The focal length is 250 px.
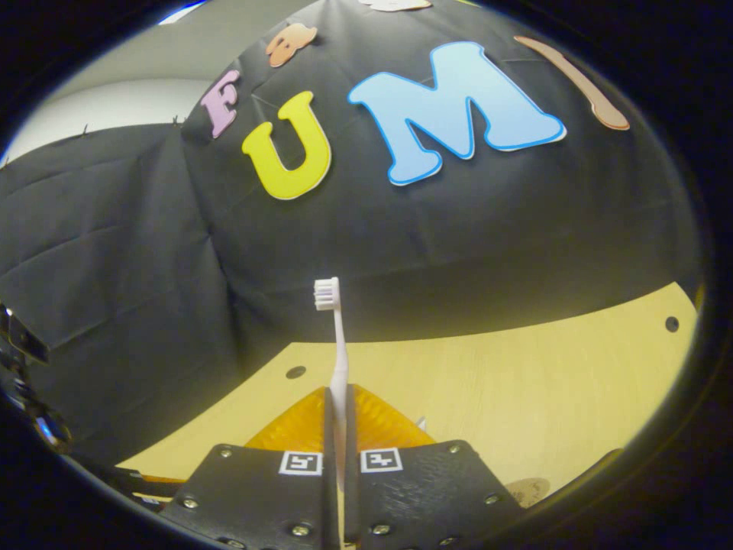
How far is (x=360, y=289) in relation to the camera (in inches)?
23.01

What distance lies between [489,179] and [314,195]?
15.64 inches

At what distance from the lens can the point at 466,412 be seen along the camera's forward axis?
26.4 cm

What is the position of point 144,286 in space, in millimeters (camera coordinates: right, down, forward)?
(-767, 40, 596)

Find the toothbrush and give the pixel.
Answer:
(337, 347)

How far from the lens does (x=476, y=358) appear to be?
0.379 meters

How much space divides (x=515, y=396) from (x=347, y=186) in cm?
54.5

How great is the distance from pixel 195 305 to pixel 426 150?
0.878 m

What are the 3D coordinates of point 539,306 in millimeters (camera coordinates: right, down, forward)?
(337, 64, 386)

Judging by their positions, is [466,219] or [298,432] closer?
[298,432]

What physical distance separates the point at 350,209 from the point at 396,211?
0.111 m

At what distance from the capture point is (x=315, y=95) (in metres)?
0.449

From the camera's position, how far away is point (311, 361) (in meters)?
0.535

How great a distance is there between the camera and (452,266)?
45.8 centimetres

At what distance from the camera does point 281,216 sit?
625 mm

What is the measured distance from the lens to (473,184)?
0.378 metres

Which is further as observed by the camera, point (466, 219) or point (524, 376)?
point (466, 219)

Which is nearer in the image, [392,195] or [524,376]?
[524,376]
